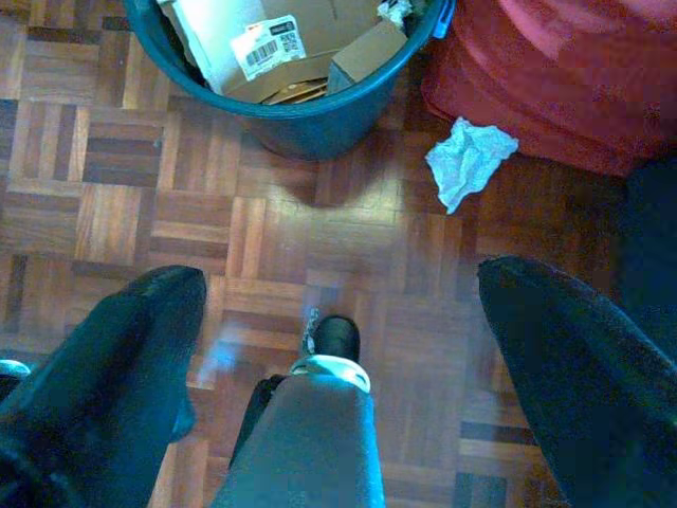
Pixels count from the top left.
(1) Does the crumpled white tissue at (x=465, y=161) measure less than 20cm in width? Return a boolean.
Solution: True
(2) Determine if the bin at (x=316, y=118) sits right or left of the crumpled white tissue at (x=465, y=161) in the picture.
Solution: Left
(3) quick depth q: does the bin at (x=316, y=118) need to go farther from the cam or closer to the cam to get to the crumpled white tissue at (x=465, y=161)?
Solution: Farther
